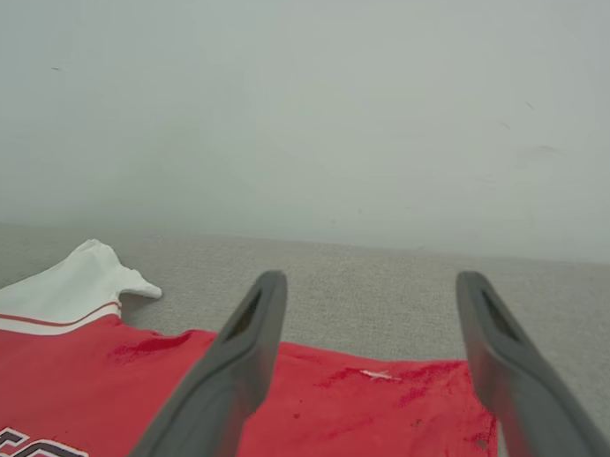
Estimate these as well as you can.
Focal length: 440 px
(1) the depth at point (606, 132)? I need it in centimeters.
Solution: 47.4cm
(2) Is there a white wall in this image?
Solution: yep
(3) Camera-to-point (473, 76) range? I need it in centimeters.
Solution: 49.6cm
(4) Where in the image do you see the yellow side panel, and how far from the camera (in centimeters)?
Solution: can't see any yellow side panel
